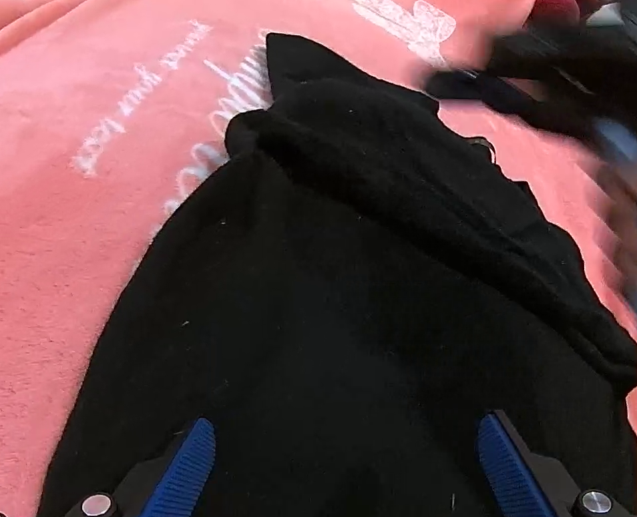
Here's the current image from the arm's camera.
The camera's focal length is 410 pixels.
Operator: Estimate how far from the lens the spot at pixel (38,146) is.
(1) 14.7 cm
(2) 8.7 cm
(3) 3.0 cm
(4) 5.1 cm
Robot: 1
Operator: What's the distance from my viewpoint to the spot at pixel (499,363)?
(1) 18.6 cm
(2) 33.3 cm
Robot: 1
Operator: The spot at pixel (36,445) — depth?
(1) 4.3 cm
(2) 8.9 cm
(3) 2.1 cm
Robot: 2
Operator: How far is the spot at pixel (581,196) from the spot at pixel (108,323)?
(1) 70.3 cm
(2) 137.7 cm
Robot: 1
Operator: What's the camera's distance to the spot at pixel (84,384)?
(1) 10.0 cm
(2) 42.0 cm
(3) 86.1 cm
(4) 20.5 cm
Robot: 1
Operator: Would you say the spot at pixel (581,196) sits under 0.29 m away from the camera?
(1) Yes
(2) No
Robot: 2
